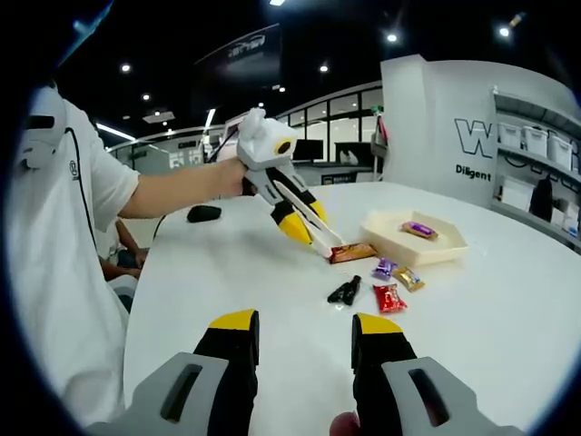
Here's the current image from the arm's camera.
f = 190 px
Depth-wise, of the spot at pixel x=247, y=144 and the spot at pixel x=181, y=141, the nearer is the spot at pixel x=247, y=144.
Subtracting the depth of the spot at pixel x=284, y=279 from that of the spot at pixel x=380, y=123 gives 79.8 inches.
The real-world distance between the spot at pixel x=395, y=149 and the spot at pixel x=389, y=269 is approximately 103.9 inches.
Out of the spot at pixel x=389, y=269 and the spot at pixel x=395, y=149, the one further from the camera is the spot at pixel x=395, y=149.
The direct distance between the spot at pixel x=247, y=144 and the spot at pixel x=284, y=279 works out to 7.3 inches.
From the lens, the spot at pixel x=371, y=280 is about 8.7 inches away.
The 3D distance between the spot at pixel x=380, y=123 and the spot at pixel x=371, y=280 comes to 107.7 inches.
